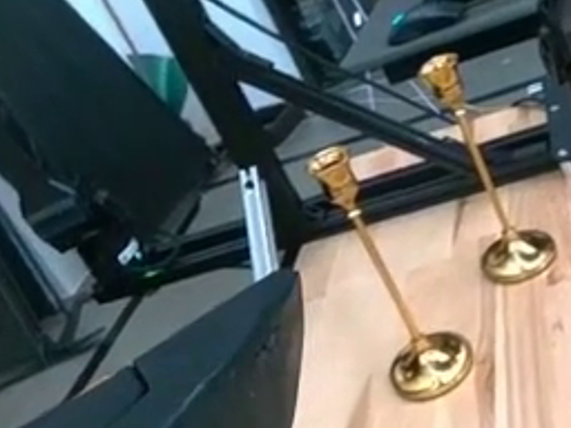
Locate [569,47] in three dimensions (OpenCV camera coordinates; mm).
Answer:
(255, -149, 610)

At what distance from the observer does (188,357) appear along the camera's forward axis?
0.079 metres

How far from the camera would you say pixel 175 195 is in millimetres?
3581

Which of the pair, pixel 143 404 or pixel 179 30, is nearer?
pixel 143 404

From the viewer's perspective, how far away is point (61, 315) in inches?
125.10

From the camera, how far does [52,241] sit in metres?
0.865

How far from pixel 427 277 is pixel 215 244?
0.326m

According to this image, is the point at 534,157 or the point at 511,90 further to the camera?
the point at 511,90

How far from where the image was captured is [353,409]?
0.560m

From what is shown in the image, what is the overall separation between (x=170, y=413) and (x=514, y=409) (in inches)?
17.97

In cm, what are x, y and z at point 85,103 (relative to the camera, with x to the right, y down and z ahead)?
(-82.8, -47.4, 323.4)

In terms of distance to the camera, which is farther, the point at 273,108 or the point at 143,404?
the point at 273,108

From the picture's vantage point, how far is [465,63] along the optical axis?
40.82 inches

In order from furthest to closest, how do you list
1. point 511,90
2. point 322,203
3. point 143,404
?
point 511,90 → point 322,203 → point 143,404

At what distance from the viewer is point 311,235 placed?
0.822 meters

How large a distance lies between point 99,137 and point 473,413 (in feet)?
9.584

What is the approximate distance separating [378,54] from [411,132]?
394 millimetres

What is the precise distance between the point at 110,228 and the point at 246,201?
20.9cm

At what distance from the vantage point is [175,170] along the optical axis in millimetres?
3680

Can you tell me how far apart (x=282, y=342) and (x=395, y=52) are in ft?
3.318

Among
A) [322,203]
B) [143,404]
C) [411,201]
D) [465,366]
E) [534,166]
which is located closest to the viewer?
[143,404]

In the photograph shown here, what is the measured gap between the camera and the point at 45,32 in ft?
10.492

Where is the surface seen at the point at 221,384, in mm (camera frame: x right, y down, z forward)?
(-6, 17, 75)
